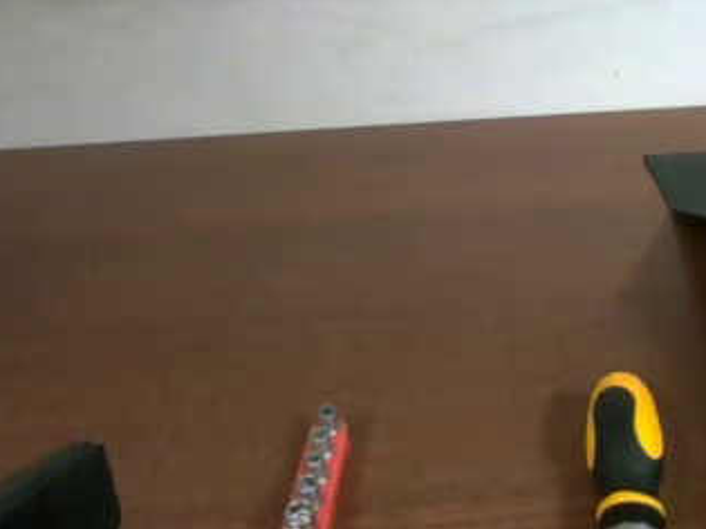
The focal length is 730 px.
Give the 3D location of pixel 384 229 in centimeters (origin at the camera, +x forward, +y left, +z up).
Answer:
(47.9, -2.2, 2.3)

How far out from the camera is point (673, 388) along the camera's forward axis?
32.7 centimetres

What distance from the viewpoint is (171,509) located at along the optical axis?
0.315m

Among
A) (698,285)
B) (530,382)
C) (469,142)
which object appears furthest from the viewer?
(469,142)

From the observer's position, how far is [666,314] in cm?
37.2

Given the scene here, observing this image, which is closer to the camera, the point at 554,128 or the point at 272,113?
the point at 554,128

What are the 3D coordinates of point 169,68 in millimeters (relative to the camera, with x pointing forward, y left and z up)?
(604, 145, 159)

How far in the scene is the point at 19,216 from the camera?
55.3 centimetres

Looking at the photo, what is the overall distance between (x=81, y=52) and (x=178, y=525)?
1.400 ft

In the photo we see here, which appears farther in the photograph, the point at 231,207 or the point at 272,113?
the point at 272,113

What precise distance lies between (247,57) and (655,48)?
0.332m

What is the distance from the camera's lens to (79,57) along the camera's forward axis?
0.606 metres

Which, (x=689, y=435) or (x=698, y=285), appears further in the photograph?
(x=698, y=285)

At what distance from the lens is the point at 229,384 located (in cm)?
37.4

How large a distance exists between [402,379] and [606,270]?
0.143 metres

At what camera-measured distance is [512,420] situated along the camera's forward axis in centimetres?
32.7

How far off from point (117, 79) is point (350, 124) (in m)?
0.190

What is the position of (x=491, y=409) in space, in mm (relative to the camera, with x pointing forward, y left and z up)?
(335, -65, -67)

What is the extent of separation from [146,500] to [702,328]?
0.901 feet

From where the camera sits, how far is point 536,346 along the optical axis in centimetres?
36.6

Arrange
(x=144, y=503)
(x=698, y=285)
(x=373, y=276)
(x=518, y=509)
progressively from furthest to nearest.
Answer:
(x=373, y=276), (x=698, y=285), (x=144, y=503), (x=518, y=509)

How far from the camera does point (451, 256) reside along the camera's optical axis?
44.2 centimetres

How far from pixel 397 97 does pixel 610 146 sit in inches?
7.10
